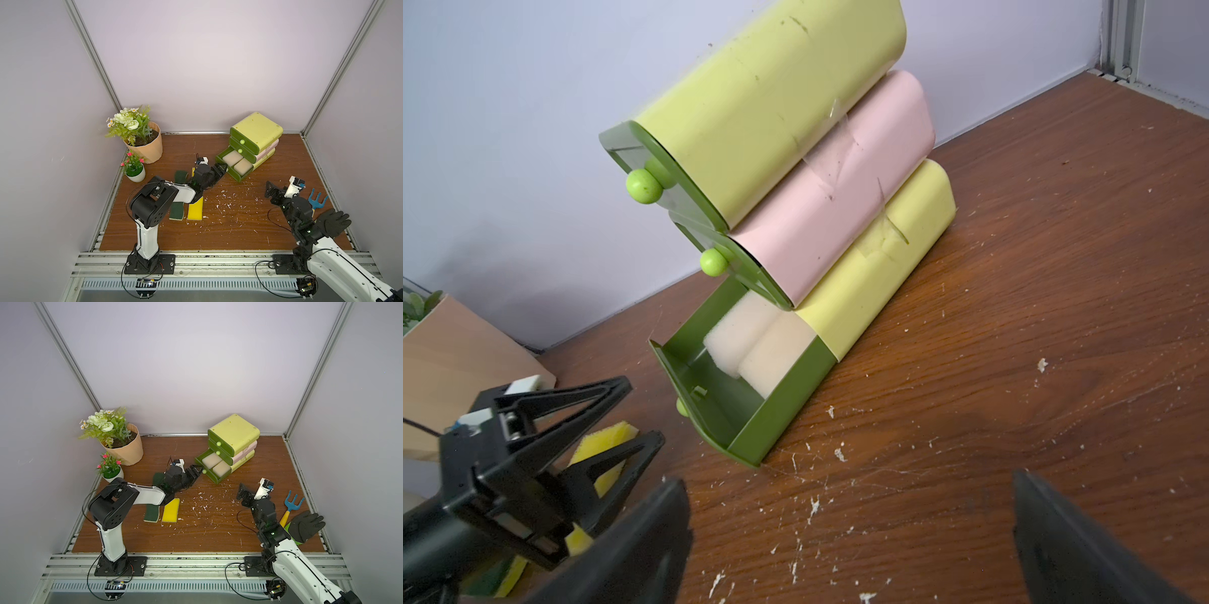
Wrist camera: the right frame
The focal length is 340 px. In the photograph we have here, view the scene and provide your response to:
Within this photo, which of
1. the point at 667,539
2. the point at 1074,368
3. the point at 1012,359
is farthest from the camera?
the point at 1012,359

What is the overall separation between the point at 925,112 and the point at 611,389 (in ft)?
1.137

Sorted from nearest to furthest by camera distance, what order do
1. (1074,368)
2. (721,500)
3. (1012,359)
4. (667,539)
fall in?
(667,539) → (1074,368) → (1012,359) → (721,500)

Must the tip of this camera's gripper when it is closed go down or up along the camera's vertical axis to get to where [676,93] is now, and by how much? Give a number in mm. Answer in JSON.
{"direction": "up", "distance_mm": 162}

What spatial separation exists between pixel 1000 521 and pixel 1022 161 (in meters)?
0.373

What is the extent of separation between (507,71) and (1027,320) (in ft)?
2.227

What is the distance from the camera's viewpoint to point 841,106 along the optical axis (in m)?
0.242

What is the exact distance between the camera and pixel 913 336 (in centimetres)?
30.8

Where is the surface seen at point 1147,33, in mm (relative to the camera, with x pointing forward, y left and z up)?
(383, -428, 315)

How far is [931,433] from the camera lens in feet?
0.801

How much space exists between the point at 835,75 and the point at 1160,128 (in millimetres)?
344

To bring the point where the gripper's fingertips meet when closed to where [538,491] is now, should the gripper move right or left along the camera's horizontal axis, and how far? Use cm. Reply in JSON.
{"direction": "left", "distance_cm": 19.3}

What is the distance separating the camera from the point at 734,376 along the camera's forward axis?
1.244 ft

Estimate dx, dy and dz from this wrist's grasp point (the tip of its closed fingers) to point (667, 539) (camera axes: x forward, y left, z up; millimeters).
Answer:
(-11, 42, -2)

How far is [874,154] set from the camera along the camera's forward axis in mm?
264

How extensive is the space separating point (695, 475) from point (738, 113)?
30.1 cm

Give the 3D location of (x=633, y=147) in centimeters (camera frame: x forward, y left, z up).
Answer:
(22.1, 10.6, 9.0)

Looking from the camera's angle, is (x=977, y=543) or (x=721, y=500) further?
(x=721, y=500)

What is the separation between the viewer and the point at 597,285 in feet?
2.249

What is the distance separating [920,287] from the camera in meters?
0.345

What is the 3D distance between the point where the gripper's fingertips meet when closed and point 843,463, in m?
0.185

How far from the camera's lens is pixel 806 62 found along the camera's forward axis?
0.222 m

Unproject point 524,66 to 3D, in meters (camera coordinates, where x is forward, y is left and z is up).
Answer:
(0.475, 0.364, 0.286)

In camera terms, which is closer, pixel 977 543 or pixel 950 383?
pixel 977 543

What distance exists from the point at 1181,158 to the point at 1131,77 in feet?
0.777

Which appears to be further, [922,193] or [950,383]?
[922,193]

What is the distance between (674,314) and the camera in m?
0.607
